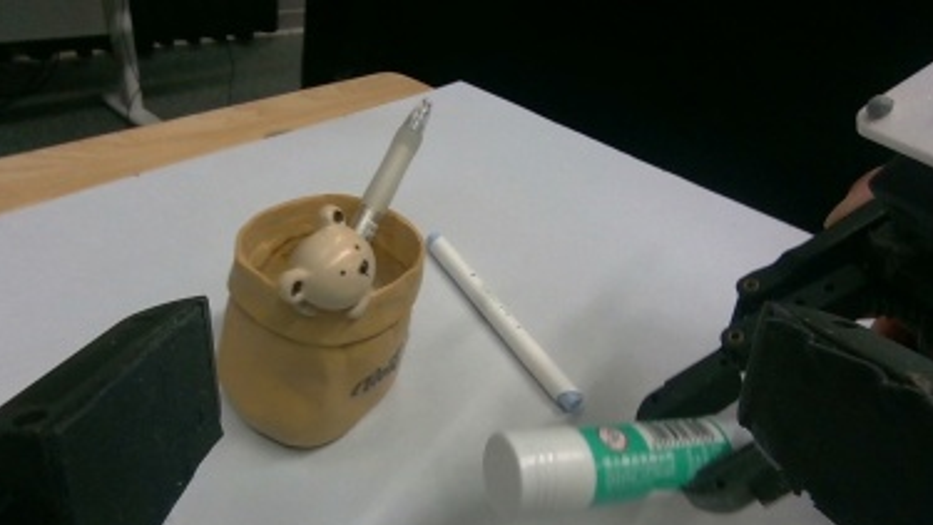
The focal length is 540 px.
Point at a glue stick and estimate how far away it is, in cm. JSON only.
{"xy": [605, 456], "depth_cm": 16.4}
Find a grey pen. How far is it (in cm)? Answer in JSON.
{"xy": [394, 170], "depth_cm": 22.7}
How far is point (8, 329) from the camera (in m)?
0.24
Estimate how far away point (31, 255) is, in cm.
28.1
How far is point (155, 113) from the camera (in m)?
1.73
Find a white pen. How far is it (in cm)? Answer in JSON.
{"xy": [503, 322], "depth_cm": 30.0}
